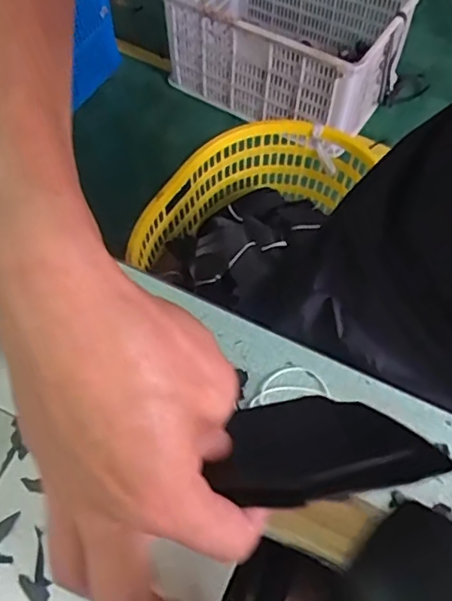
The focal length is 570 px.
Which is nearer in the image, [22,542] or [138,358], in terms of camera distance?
[138,358]

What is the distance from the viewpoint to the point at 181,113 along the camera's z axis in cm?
158.3

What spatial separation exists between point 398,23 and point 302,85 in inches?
9.84

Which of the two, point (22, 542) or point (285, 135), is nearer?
point (22, 542)

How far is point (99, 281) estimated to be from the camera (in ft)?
0.58

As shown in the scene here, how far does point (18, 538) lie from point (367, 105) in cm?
142.9

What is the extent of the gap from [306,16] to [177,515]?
1711mm

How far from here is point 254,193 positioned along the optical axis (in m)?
1.31

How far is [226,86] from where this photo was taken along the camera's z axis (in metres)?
1.59

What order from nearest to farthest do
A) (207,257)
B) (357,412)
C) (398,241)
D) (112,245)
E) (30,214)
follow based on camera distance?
(30,214)
(357,412)
(398,241)
(207,257)
(112,245)

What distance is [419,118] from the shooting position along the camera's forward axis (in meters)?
1.60

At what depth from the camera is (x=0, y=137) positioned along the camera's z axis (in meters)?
0.18

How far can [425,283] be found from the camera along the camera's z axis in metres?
0.49

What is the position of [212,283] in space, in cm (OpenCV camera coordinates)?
(-2.8, -3.3, 111.0)

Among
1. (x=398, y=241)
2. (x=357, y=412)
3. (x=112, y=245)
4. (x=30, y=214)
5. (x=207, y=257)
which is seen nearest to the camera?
(x=30, y=214)

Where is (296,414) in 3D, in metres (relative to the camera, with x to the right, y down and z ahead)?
(0.035, 0.057, 0.289)

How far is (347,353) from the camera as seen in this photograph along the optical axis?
20.01 inches

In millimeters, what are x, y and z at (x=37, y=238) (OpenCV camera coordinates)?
(-58, -19, 175)

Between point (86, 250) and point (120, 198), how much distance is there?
4.514ft

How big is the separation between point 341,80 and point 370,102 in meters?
0.22

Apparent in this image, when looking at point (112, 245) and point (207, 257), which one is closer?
point (207, 257)

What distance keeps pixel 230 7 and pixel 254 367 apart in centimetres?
144.0

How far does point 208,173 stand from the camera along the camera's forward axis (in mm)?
1245
